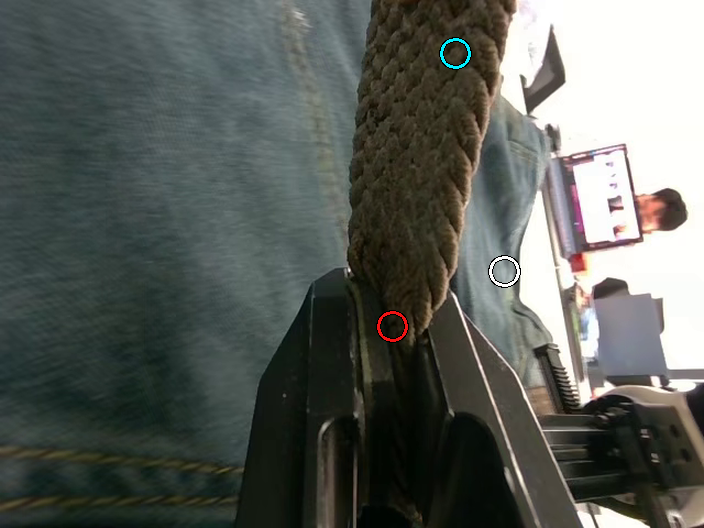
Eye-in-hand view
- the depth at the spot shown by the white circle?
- 379 millimeters
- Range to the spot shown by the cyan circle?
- 65 millimeters
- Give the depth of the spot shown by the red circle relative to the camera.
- 66 millimeters
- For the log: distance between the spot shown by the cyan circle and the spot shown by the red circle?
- 42 millimeters
